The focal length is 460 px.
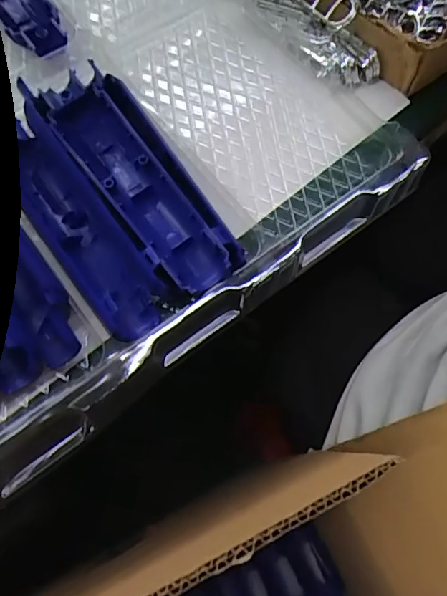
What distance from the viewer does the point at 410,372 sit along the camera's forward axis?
36.2 centimetres

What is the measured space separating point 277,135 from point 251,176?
39 millimetres

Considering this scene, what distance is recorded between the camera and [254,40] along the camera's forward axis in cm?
33.6

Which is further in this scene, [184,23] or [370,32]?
[184,23]

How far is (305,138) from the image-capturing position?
0.314 meters

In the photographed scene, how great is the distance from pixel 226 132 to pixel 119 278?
12.7cm

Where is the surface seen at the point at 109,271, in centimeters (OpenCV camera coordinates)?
(-6.5, -1.5, 26.8)

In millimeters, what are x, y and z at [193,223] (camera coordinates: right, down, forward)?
(-17, -42, 261)

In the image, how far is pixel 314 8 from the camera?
314 millimetres

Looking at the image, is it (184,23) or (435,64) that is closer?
(435,64)

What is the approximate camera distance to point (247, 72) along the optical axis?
1.096 feet

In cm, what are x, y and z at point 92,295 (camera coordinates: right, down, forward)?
(-6.9, -0.1, 24.3)

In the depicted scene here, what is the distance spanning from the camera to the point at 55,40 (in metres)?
0.315

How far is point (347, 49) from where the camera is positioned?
31.9 cm

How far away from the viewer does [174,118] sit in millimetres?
320

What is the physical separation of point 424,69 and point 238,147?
132 mm

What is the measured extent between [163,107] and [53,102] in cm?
7.4

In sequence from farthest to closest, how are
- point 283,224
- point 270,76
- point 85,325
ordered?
point 270,76, point 283,224, point 85,325

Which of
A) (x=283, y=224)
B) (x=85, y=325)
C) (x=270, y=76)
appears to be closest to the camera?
(x=85, y=325)

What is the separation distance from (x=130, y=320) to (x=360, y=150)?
0.193 metres

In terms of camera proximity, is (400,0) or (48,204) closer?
(48,204)

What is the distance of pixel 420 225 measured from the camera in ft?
1.474

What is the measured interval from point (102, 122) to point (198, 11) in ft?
0.439
